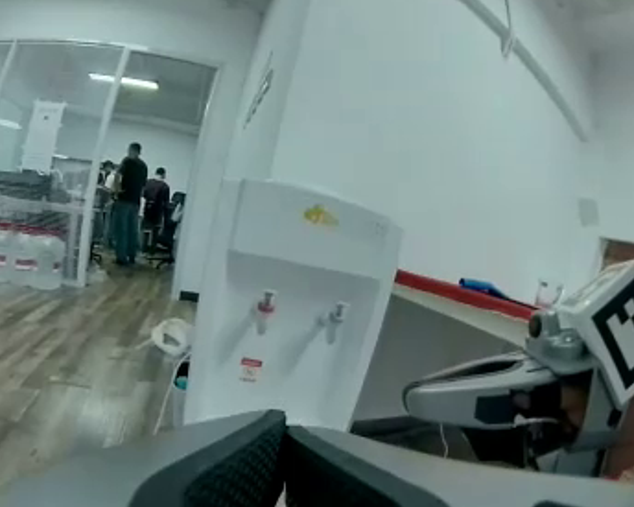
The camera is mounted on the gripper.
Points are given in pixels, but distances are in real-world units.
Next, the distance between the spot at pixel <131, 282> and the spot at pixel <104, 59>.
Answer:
~233.1 cm
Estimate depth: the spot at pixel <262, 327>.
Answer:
~37.4 cm
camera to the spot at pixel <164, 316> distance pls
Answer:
~198.4 cm
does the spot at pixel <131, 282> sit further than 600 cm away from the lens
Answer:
no
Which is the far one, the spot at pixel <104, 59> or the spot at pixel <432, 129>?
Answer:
the spot at pixel <104, 59>
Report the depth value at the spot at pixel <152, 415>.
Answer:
~86.9 cm
